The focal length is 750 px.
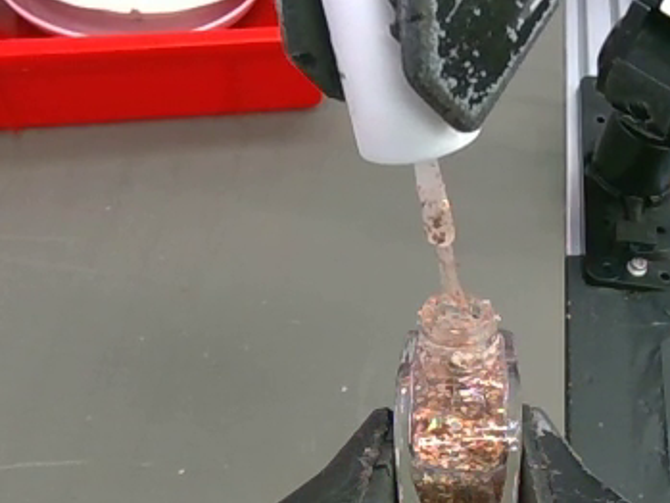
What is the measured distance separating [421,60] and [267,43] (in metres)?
0.43

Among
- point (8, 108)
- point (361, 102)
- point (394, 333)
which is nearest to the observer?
point (361, 102)

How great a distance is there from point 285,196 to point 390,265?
0.289 ft

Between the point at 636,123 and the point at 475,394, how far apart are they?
1.312 ft

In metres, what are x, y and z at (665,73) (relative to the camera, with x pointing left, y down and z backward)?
(-0.190, -0.103, -0.419)

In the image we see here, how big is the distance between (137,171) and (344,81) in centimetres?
45.9

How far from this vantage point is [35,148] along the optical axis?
1.774 feet

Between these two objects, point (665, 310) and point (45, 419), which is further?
point (665, 310)

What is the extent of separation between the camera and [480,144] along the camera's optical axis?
0.56 m

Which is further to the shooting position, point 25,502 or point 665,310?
point 665,310

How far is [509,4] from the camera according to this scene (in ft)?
0.28

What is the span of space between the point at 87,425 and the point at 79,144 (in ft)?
0.68

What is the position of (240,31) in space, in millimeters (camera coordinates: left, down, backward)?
(56, -136, -501)

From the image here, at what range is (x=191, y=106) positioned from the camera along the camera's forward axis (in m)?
0.55

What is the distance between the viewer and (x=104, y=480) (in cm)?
40.8

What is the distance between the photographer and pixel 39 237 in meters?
0.50

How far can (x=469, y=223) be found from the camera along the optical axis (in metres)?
0.52

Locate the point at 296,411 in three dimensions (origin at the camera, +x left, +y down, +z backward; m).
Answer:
(0.021, 0.092, -0.431)

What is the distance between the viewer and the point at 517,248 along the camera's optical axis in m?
0.50

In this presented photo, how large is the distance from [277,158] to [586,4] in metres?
0.33

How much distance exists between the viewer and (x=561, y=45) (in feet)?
2.07

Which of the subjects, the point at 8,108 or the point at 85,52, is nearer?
the point at 85,52

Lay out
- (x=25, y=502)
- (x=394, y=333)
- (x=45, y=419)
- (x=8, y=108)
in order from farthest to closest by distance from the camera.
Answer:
1. (x=8, y=108)
2. (x=394, y=333)
3. (x=45, y=419)
4. (x=25, y=502)
